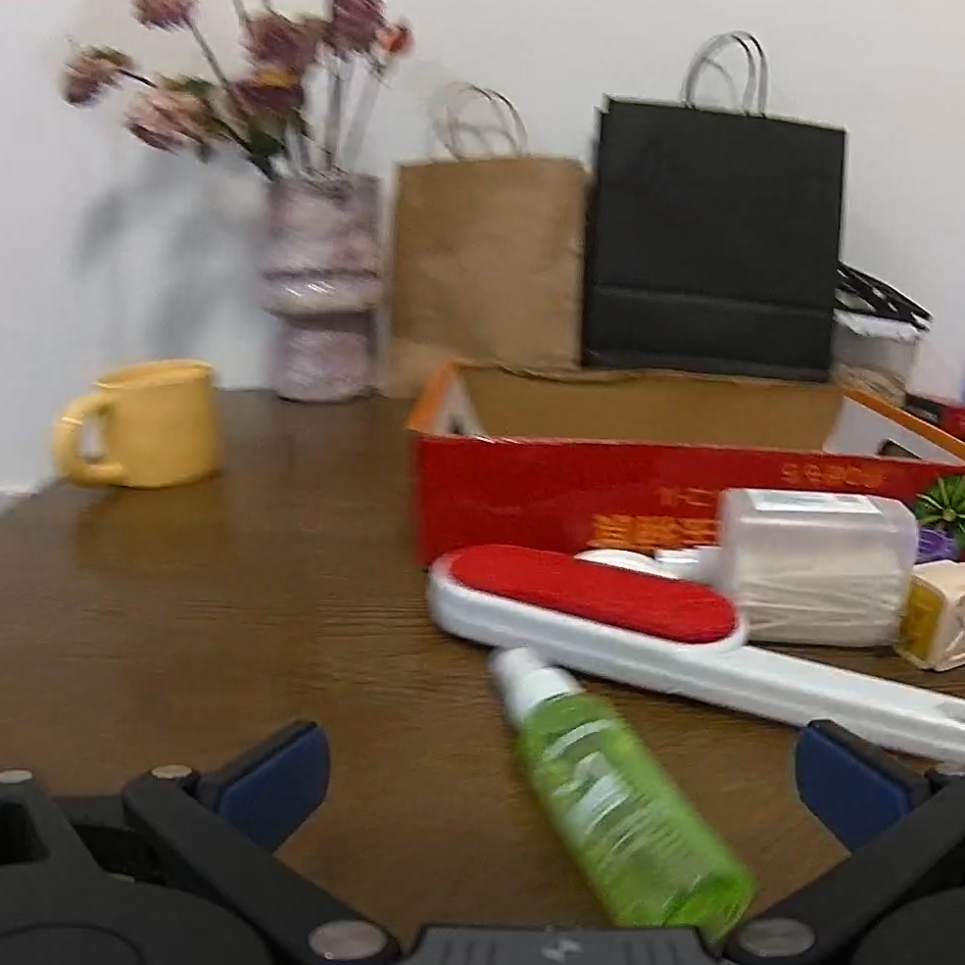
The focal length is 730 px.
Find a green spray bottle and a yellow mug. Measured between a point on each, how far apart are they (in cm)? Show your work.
Green spray bottle: pixel (617, 804), depth: about 17.9 cm
Yellow mug: pixel (142, 422), depth: about 44.0 cm
Difference across the image: about 34.2 cm
Depth difference = 44.0 - 17.9 = 26.1 cm
Total distance = sqrt(difference across the image^2 + depth difference^2) = sqrt(34.2^2 + 26.1^2) = 43.0 cm
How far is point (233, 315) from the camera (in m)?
0.789
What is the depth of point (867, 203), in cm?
73.9
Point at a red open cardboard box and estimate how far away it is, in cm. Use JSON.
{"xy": [666, 501], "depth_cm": 35.4}
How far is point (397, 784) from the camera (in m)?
0.222
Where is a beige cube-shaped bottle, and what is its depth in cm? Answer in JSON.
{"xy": [955, 618], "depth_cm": 28.5}
